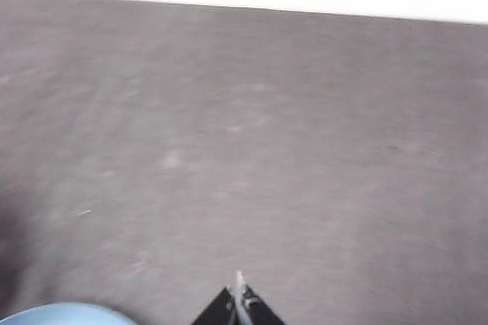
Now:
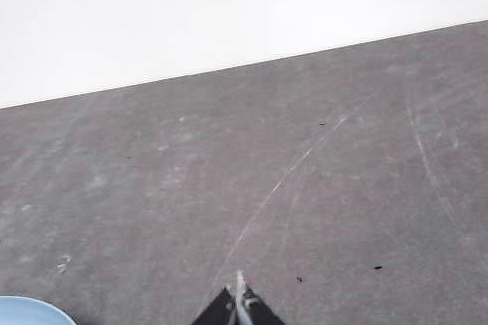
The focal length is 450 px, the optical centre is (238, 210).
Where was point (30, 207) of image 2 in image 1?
[112, 174]
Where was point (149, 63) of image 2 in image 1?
out of view
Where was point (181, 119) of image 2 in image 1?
[260, 88]
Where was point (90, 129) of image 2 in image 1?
[167, 71]
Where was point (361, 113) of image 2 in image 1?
[437, 145]
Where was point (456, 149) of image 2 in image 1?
out of view
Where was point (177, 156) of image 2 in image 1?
[250, 147]
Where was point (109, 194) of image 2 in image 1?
[184, 181]
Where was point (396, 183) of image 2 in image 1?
[443, 259]
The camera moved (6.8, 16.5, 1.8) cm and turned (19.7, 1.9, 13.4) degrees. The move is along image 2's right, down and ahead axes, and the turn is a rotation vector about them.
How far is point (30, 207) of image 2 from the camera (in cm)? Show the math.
In image 1: (112, 174)
Lens distortion: small
Corrected for the turn = (112, 174) rotated by (-19.7, -1.9, -13.4) degrees = (103, 365)
Disparity in y = 365 - 207 = 158 px
Pixels from centre = 365 - 210 = 155 px
Depth = (focal length * move down - pixels from centre * move ahead) / disparity = (450 * 16.5 - 155 * 1.8) / 158 = (7425 - 279) / 158 = 7146 / 158 = 45.2 cm
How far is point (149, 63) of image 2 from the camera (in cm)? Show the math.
In image 1: out of view, so can't triangulate
Depth: about 75.2 cm
